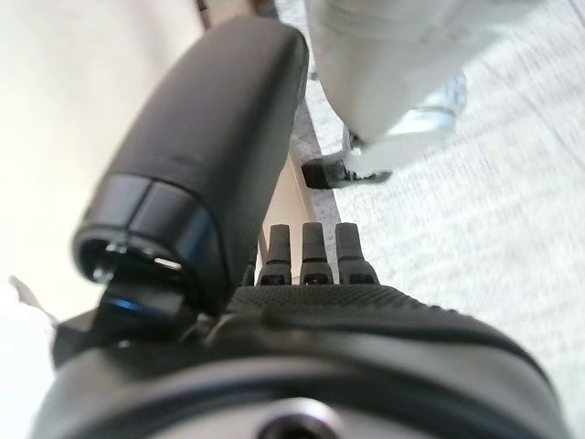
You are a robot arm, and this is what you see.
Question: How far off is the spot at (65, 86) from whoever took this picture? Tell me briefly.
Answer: The range from the camera to the spot at (65, 86) is 356 millimeters.

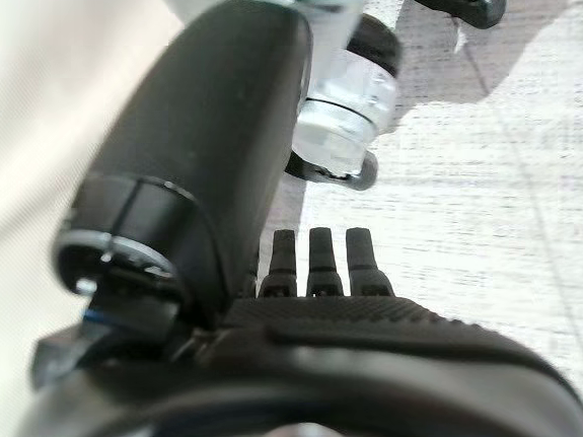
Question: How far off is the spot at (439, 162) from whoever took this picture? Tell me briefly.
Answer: The range from the camera to the spot at (439, 162) is 561 millimeters.

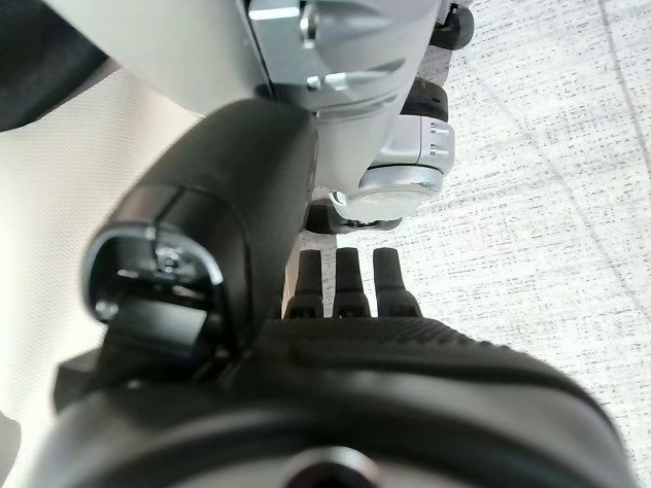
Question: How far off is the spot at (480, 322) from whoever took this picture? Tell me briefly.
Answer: The range from the camera to the spot at (480, 322) is 577 millimeters.

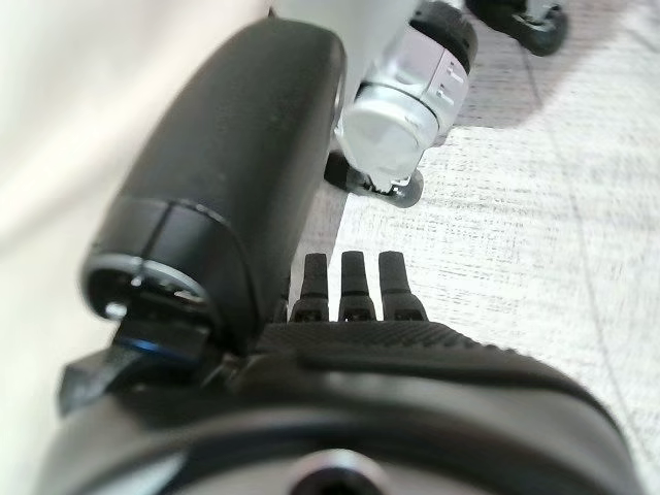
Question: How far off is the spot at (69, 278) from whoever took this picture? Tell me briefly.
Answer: The range from the camera to the spot at (69, 278) is 352 millimeters.

